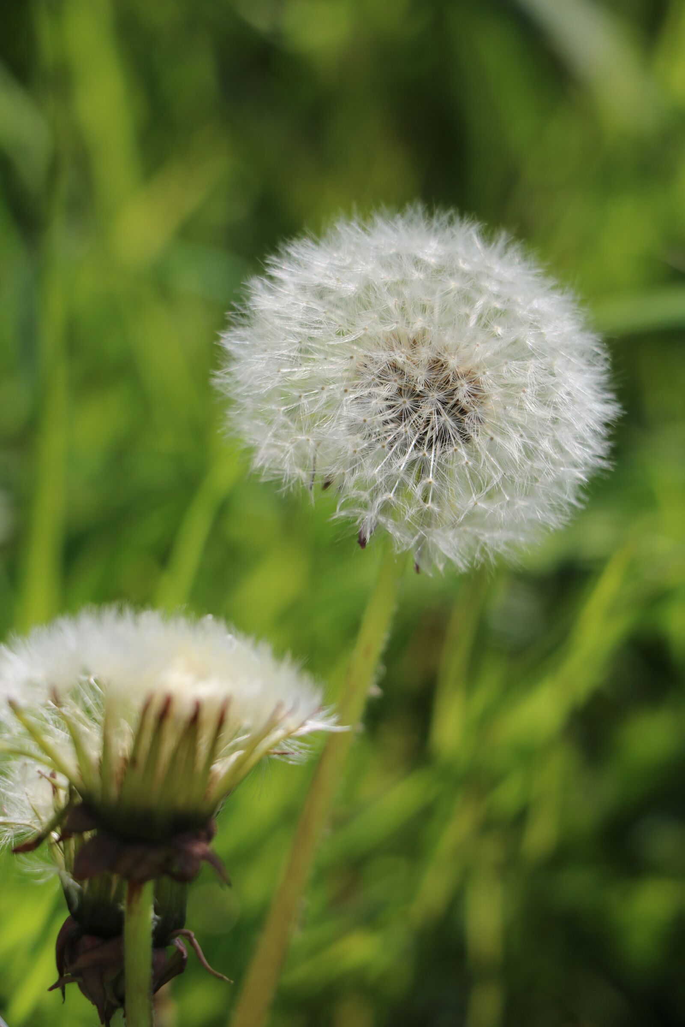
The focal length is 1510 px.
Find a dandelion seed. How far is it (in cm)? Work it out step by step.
Location: (421, 383)
Opposite edges: (245, 300), (594, 470)
Span in pixels = √((594 − 245)² + (470 − 300)²) = 388 px
Actual span ≈ 4.3 cm
Depth = focal length × actual span ÷ span in pixels = 1510 × 4.3 ÷ 388 = 16.7 cm
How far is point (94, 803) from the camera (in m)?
0.133
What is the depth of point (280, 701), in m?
0.135
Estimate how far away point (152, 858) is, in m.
0.129
